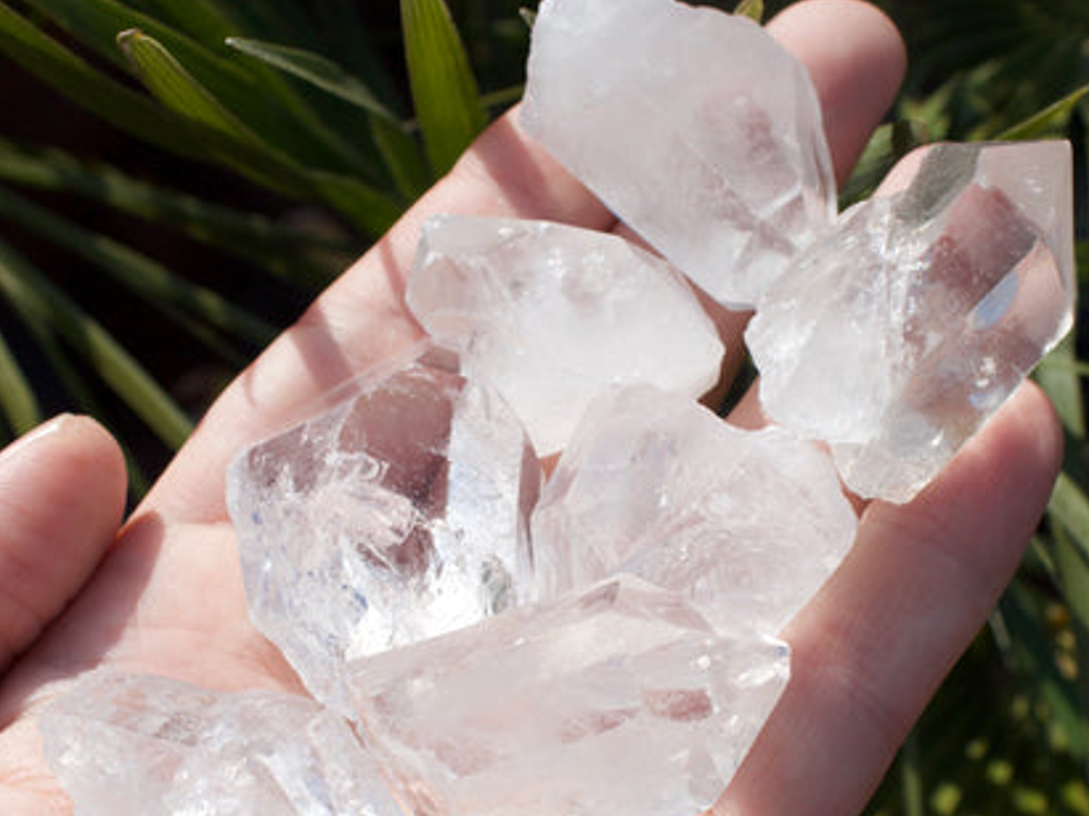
Prompt: From where this photo was taken, how far away is the milky white crystal at (570, 721)?
[A] 31.9 cm
[B] 20.9 cm
[C] 48.8 cm
[D] 13.7 cm
Response: B

